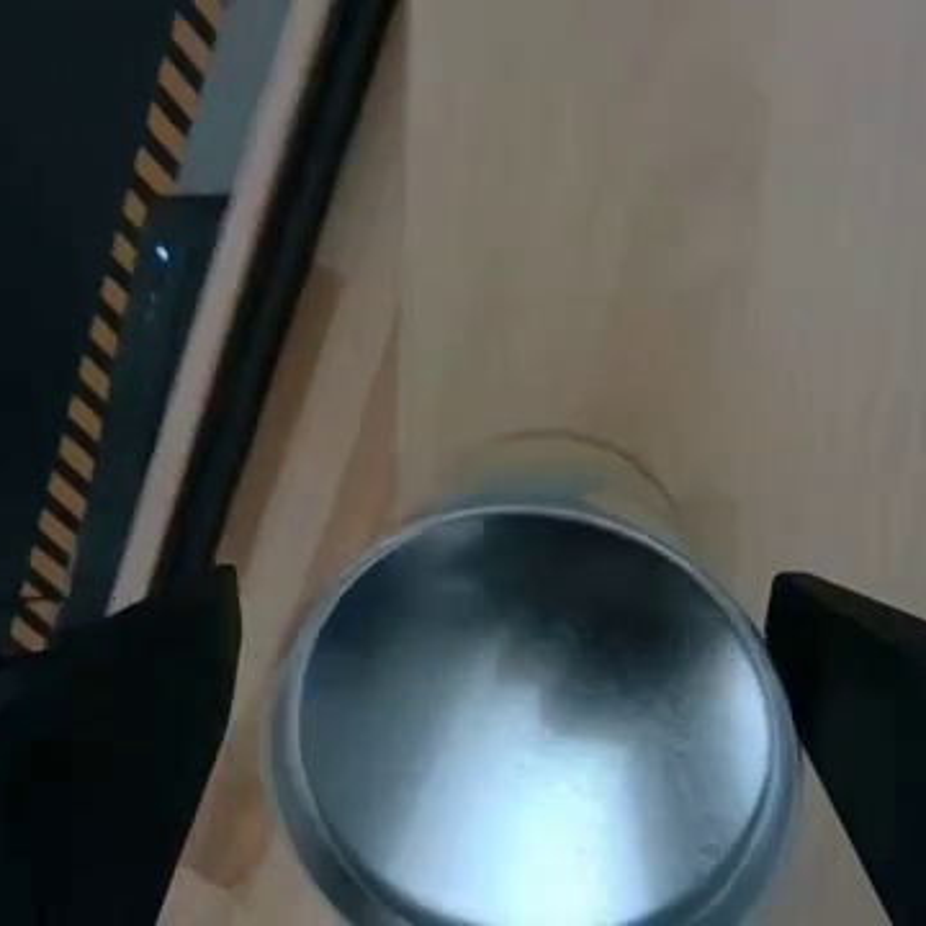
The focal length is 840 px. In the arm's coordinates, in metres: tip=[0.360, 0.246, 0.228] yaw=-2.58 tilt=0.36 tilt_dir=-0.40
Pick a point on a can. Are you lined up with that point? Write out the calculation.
Can: pixel (526, 693)
Going straight down, the gripper lands at: (525, 616)
Gap right in the image ≈ 0.001 m
Gap up in the image ≈ -0.009 m
Image right, in the arm's axes = (cos(yaw), sin(yaw)) = (cos(-2.58), sin(-2.58)) = (-0.846, -0.533)
Image up, in the arm's axes = (-sin(yaw), cos(yaw)) = (0.533, -0.846)
Move = gap right × image right + gap up × image up = 0.001 × (-0.846, -0.533) + (-0.009) × (0.533, -0.846) = (-0.006, 0.007) m
Target = tip + move = (0.360, 0.246) + (-0.006, 0.007) = (0.354, 0.253) m
Length of the move = √((-0.006)² + 0.007²) = 0.009 m
Lined up (within 0.02 m)? 0.009 < 0.02, so yes
